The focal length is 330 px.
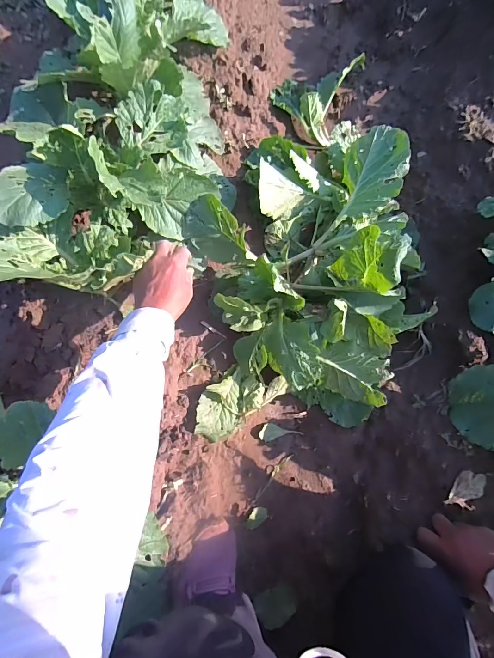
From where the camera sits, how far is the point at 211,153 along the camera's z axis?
0.567m

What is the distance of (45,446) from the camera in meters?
0.277

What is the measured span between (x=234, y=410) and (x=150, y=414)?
0.720ft

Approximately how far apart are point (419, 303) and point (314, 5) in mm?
661

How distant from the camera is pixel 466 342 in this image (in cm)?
49.7

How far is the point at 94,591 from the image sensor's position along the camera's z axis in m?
0.220

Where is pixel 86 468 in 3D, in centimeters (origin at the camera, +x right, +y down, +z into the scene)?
(-13.1, 11.4, 27.0)

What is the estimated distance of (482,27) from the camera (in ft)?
1.982

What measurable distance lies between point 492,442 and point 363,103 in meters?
0.638

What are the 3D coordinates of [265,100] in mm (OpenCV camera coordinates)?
(36, -439, 630)

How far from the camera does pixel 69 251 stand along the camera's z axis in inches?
18.75

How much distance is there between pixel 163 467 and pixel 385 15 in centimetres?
94.4

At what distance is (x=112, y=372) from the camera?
1.071 ft

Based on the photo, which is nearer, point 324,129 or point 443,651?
point 443,651

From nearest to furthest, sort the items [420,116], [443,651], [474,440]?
[443,651], [474,440], [420,116]

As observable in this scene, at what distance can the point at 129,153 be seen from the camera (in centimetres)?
48.2

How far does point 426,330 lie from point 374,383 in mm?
138

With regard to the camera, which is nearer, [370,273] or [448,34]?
[370,273]

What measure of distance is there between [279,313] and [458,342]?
0.277 m

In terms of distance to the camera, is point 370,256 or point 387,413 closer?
point 370,256

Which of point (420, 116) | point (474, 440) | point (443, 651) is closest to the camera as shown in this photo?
point (443, 651)

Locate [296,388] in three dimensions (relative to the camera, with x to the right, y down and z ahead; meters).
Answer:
(0.077, 0.092, 0.508)

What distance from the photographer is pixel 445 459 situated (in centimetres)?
49.3
